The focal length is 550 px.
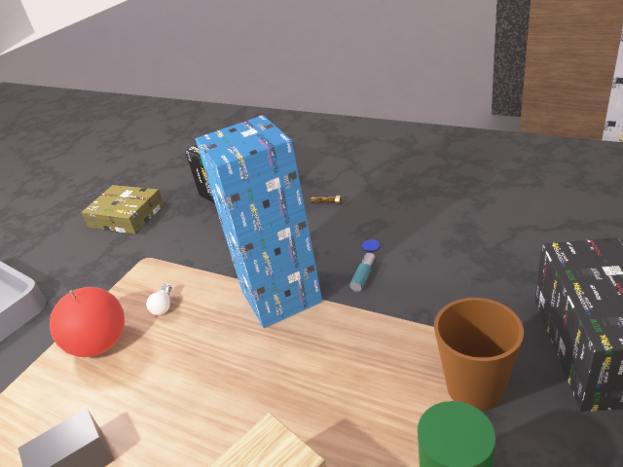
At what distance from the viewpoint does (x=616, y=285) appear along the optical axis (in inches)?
17.45

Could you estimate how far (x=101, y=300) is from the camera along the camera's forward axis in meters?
0.545

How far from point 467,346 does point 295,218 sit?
0.624ft

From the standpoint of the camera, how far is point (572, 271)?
46.2cm

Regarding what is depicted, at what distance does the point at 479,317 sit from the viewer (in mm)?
456

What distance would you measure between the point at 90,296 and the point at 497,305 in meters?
0.386

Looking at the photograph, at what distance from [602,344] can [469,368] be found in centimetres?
9.5

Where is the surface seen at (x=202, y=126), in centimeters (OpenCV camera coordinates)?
(-19.9, -19.5, 99.3)

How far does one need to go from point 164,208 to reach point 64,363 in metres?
0.282

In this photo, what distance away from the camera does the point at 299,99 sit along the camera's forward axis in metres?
2.828

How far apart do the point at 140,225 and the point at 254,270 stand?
29.6 centimetres

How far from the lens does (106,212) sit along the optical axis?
2.443 ft

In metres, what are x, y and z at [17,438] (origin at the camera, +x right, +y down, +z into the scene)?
(-0.272, 0.189, 0.497)

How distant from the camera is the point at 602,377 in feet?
1.357

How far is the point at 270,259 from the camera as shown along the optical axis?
1.707ft

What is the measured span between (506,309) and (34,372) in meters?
0.468

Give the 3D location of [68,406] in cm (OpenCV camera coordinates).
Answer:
(-23.4, 16.6, 51.9)

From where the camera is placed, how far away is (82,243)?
0.743 m
